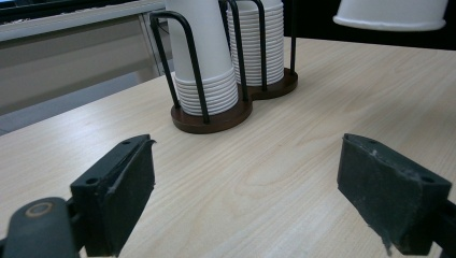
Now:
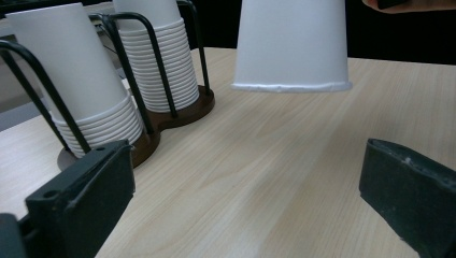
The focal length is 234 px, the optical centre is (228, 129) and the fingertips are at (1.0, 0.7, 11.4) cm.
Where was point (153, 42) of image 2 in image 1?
[261, 21]
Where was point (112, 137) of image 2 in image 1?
[218, 99]
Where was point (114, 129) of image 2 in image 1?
[222, 92]
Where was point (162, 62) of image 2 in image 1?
[265, 40]
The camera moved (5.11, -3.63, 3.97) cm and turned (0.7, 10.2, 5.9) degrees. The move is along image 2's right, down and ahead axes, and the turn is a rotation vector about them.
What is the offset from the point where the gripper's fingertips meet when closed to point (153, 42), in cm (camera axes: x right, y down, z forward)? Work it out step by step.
Same point in image 1: (261, 21)
Lens distortion: small
Corrected for the turn = (261, 21) rotated by (-0.7, -10.2, -5.9) degrees = (208, 24)
Disparity in x = 208 - 153 = 55 px
Pixels from centre = 208 - 228 = -20 px
Depth = (focal length * move right - pixels from centre * move ahead) / disparity = (234 * 5.11 - (-20) * 3.97) / 55 = (1195.74 - (-79.4)) / 55 = 1275.14 / 55 = 23.2 cm
Right of the camera = (x - centre x) * depth / focal length = (153 - 228) * 23.2 / 234 = -7.4 cm
Down from the camera = (y - centre y) * depth / focal length = (42 - 129) * 23.2 / 234 = -8.6 cm
Offset = (right, down, depth) - fingertips = (-7.4, -8.6, 23.2) - (1.0, 0.7, 11.4) = (-8.4, -9.3, 11.8) cm
Between the fingers? no
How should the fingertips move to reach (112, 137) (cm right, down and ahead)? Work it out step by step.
Same point in image 1: (218, 99)
Lens distortion: small
Corrected for the turn = (218, 99) rotated by (-0.7, -10.2, -5.9) degrees = (173, 105)
Disparity in x = 173 - 112 = 61 px
Pixels from centre = 173 - 228 = -55 px
Depth = (focal length * move right - pixels from centre * move ahead) / disparity = (234 * 5.11 - (-55) * 3.97) / 61 = (1195.74 - (-218.35)) / 61 = 1414.09 / 61 = 23.2 cm
Right of the camera = (x - centre x) * depth / focal length = (112 - 228) * 23.2 / 234 = -11.5 cm
Down from the camera = (y - centre y) * depth / focal length = (137 - 129) * 23.2 / 234 = 0.8 cm
Offset = (right, down, depth) - fingertips = (-11.5, 0.8, 23.2) - (1.0, 0.7, 11.4) = (-12.5, 0.1, 11.8) cm
Between the fingers? no
